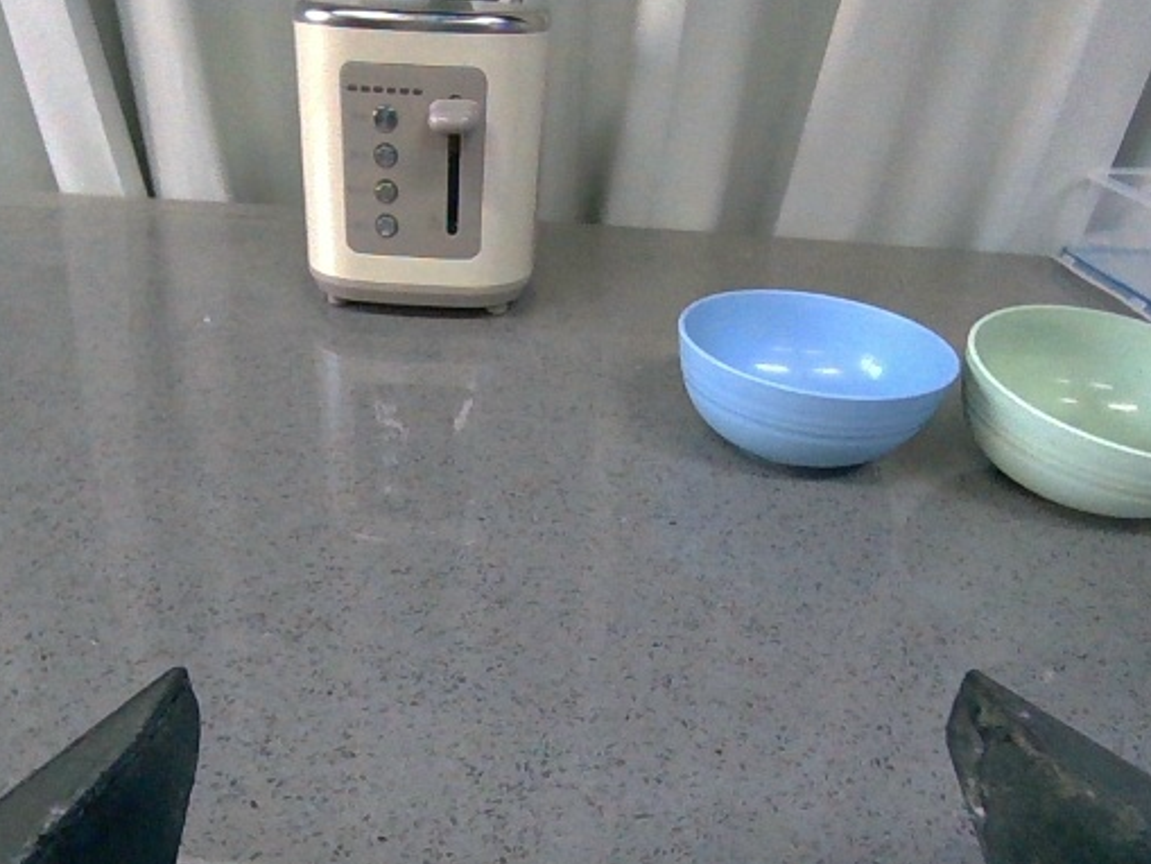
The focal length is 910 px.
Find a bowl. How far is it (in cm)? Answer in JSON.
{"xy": [765, 385], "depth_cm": 39.2}
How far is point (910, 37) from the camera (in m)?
0.708
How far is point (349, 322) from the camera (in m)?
0.594
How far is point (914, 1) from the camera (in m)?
0.692
